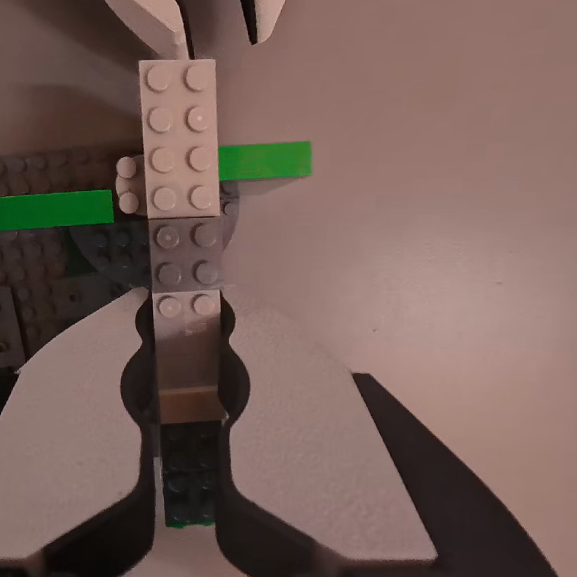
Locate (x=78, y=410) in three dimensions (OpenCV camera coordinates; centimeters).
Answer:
(-3.8, 2.2, 7.8)

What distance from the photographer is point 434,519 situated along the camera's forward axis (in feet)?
0.23

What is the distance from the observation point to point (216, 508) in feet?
0.25

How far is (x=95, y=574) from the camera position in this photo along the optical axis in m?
0.06

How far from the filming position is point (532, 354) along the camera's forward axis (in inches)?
9.13

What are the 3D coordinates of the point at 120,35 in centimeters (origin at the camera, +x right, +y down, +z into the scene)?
(-6.4, -9.2, 17.6)

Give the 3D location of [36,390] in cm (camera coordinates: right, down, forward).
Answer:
(-4.7, 1.9, 8.1)

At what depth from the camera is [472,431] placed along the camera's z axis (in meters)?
0.23

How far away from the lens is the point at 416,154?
209 millimetres

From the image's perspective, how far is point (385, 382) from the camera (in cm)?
21.9

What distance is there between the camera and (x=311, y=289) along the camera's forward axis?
0.21 metres

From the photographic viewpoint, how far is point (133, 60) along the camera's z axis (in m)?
0.18
